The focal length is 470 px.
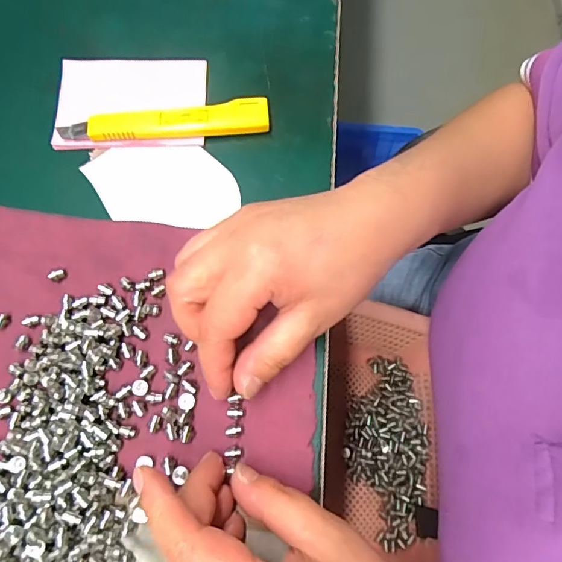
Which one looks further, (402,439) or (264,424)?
(402,439)

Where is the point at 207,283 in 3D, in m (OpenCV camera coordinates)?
(-0.035, 0.001, 0.223)

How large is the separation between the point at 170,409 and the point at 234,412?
0.034 m

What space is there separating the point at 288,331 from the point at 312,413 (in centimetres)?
5.4

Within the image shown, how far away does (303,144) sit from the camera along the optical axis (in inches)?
11.91

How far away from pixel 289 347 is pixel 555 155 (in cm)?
15.7

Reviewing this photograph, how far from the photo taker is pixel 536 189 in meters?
0.225

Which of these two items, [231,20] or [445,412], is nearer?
[445,412]

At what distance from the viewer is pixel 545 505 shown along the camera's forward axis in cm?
18.1

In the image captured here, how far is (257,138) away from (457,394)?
7.66 inches

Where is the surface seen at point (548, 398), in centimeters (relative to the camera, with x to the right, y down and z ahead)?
(11.1, 4.9, 19.3)

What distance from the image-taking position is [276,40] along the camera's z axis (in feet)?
1.096

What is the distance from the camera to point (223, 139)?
11.82 inches

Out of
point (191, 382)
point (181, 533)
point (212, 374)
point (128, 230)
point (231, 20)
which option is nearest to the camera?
point (181, 533)

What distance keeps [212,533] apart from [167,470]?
0.063m

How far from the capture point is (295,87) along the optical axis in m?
0.314

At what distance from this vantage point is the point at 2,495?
0.753 feet

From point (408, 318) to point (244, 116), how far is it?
0.697ft

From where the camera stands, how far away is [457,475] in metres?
0.229

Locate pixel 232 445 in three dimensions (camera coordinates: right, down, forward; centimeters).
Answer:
(-2.5, 8.6, 24.3)

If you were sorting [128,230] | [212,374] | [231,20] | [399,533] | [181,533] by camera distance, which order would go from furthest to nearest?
[399,533]
[231,20]
[128,230]
[212,374]
[181,533]

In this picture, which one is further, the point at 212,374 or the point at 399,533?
the point at 399,533

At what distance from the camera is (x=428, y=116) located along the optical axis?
1.886 m
